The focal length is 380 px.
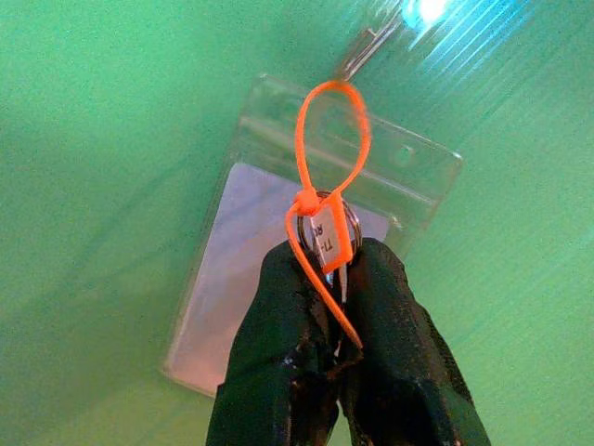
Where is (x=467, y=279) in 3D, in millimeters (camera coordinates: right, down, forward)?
(59, 21, 129)

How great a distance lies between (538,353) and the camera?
137 millimetres

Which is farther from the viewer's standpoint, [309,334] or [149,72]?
[149,72]

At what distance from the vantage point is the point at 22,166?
0.12m

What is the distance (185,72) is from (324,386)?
96 millimetres

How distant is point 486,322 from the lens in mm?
134

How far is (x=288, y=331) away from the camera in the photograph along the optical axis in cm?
6.3

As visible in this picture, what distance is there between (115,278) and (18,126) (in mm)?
56

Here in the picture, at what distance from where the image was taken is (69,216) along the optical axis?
0.400ft

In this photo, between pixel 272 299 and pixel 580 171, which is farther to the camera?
pixel 580 171

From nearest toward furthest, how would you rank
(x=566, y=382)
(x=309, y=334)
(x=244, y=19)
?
(x=309, y=334), (x=244, y=19), (x=566, y=382)

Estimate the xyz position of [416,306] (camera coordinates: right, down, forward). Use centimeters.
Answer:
(2.3, 1.7, 7.1)

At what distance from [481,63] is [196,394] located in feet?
0.47

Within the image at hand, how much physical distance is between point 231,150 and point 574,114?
0.11 meters

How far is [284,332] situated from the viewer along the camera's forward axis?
6.3 cm

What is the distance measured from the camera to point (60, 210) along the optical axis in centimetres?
12.2

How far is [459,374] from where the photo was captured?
2.51 inches

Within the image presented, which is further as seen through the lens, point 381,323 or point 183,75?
point 183,75

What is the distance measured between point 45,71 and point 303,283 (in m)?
0.10

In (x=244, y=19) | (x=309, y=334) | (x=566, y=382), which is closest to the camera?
(x=309, y=334)

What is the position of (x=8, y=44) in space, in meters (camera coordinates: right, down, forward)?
(-0.086, -0.052, 0.111)

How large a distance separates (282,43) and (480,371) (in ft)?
0.44

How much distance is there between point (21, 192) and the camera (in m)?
0.12
